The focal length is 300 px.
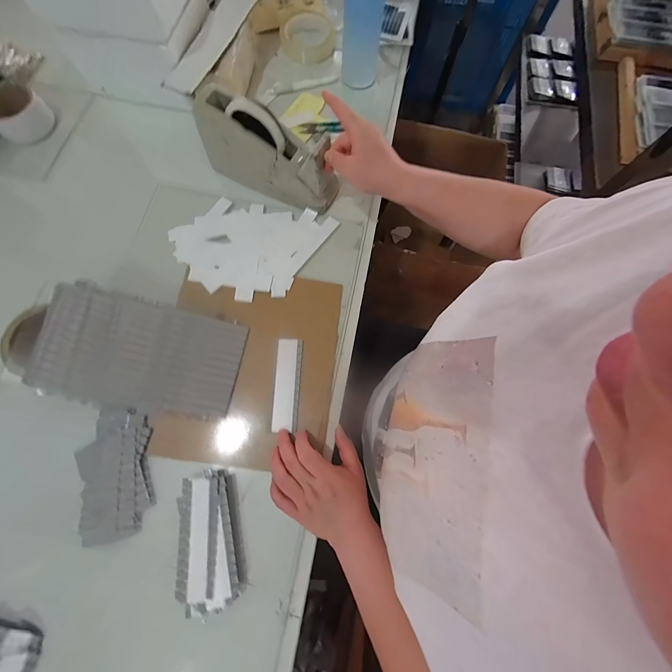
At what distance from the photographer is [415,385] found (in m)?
0.317

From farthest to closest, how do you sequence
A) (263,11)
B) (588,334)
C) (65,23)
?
1. (263,11)
2. (65,23)
3. (588,334)

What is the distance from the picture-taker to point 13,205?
50.7cm

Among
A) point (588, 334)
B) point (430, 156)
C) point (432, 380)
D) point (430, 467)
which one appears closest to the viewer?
point (588, 334)

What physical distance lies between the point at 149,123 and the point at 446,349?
661 millimetres

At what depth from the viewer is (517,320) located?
0.248 meters

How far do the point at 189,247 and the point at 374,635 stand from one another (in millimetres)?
550

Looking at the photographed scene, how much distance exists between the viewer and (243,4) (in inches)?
21.33

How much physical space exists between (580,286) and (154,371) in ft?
1.439

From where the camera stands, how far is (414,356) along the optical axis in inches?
13.32

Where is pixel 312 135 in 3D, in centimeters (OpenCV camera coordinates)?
(-4.1, -36.1, 53.8)

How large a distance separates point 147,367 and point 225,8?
64.6cm

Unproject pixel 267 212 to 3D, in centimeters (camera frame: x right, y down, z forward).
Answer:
(-11.0, -19.9, 48.2)

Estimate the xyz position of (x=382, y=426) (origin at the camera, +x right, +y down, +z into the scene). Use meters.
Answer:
(0.064, 0.124, 0.412)

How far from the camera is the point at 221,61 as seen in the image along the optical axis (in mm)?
484

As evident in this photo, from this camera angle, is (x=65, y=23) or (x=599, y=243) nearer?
(x=599, y=243)

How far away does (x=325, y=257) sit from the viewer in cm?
46.7

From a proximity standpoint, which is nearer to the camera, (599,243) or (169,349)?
(599,243)

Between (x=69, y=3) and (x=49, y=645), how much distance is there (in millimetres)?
834

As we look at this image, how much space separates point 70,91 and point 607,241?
2.611ft

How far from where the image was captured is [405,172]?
0.373 metres

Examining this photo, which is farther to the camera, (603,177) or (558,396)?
(603,177)

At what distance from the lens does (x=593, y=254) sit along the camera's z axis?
0.709 ft
